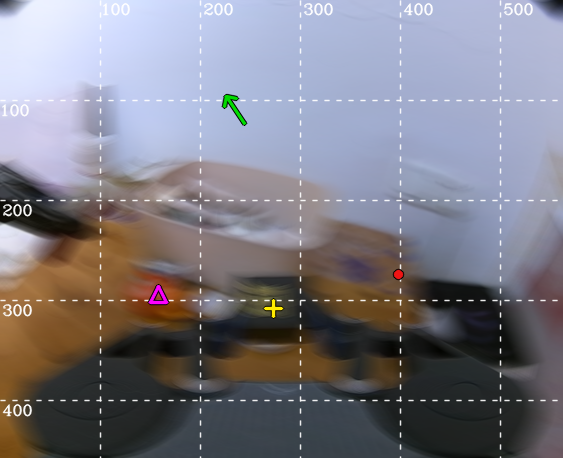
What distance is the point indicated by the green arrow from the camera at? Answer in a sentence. The estimated depth of the point indicated by the green arrow from the camera is 46.7 cm.
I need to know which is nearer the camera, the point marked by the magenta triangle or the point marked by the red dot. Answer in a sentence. Between the point marked by the red dot and the point marked by the magenta triangle, the nearer to the camera turns out to be the point marked by the magenta triangle.
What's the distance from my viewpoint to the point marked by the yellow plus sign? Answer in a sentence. The point marked by the yellow plus sign has a depth from the camera of 11.6 cm.
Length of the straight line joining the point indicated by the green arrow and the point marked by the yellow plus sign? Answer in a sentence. The distance separating the point indicated by the green arrow and the point marked by the yellow plus sign is roughly 50.1 cm.
